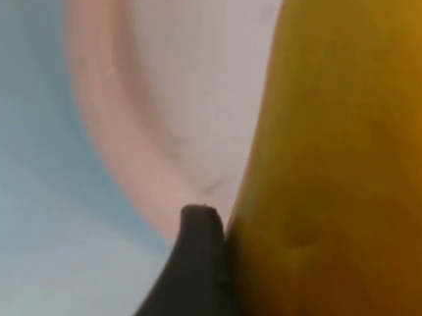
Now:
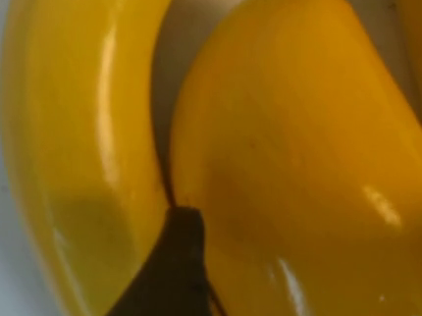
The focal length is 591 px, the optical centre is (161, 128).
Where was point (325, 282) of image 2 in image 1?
out of view
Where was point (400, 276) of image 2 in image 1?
out of view
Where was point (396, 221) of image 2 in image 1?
out of view
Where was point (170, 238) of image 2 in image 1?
on the gripper
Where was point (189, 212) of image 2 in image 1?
on the gripper
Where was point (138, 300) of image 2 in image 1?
on the gripper
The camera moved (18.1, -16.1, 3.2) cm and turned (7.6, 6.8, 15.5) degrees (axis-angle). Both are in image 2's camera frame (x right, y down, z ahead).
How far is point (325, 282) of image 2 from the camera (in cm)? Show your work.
Same point in image 1: out of view, so can't triangulate
Depth by eye ≈ 11.5 cm
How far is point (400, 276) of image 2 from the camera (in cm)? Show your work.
Same point in image 1: out of view, so can't triangulate
Depth by eye ≈ 11.0 cm
